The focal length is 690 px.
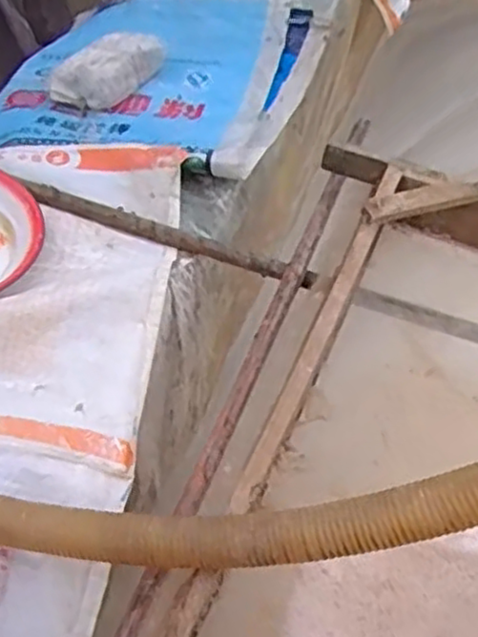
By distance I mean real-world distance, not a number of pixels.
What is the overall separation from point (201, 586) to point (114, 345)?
15.64 inches

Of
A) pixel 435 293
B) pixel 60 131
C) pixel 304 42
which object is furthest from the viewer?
pixel 304 42

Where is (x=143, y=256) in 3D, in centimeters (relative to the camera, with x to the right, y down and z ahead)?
(-14.5, -9.2, 105.5)

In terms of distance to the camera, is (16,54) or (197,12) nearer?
(197,12)

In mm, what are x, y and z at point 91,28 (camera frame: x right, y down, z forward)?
(-311, -592, 1509)

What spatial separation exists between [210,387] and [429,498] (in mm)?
849

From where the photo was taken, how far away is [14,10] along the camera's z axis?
1734mm

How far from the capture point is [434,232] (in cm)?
114.1

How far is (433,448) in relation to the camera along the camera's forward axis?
0.922 meters

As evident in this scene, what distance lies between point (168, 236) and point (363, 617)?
62.8 cm

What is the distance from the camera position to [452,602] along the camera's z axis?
82.8 centimetres

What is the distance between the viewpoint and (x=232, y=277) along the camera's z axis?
4.299 feet

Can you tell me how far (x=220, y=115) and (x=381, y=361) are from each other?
23.15 inches

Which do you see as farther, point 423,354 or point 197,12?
point 197,12

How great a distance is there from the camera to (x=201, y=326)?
47.33 inches

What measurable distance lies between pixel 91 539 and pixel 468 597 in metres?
0.473

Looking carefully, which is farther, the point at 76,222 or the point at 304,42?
the point at 304,42

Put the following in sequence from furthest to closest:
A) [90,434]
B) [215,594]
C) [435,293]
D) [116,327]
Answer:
[435,293]
[116,327]
[90,434]
[215,594]

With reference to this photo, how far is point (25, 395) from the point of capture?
89.3cm

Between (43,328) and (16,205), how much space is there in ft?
0.911

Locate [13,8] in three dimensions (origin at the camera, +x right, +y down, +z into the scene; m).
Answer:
(-0.536, -0.725, 1.712)

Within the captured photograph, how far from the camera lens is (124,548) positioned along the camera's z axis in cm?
65.8

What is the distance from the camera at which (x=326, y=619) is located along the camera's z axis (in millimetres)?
770
